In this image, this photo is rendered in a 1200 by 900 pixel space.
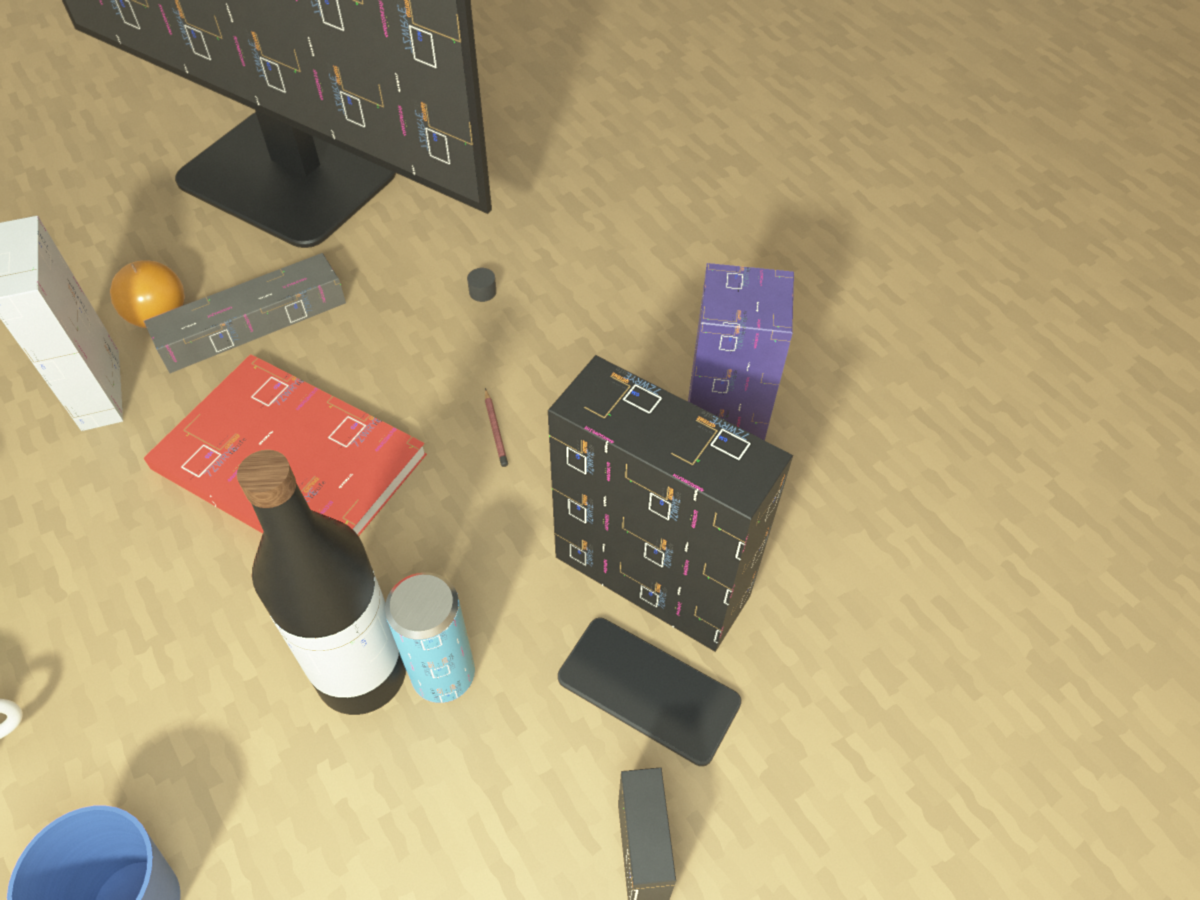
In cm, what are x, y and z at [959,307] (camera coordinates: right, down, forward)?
(38.8, -15.4, 106.2)

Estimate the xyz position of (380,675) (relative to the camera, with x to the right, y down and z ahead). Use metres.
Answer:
(-0.170, 0.175, 0.762)

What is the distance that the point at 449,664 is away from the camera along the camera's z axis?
2.448 ft

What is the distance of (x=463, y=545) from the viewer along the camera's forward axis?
88.8 cm

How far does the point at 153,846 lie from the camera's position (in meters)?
0.658

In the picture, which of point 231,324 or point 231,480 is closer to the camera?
point 231,480

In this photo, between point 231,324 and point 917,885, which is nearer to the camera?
point 917,885

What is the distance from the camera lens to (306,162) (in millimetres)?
1145

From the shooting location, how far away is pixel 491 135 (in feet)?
3.998

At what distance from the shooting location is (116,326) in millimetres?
1033

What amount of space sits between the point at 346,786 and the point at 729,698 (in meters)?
0.310

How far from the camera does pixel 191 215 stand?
3.709 feet

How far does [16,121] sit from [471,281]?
0.658 meters

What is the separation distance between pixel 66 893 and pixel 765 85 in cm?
114.8

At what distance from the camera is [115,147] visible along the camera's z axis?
1.198 metres

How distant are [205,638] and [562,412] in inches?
15.13

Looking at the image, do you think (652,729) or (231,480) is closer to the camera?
(652,729)

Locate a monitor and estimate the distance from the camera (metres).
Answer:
(322,87), 1.001 metres
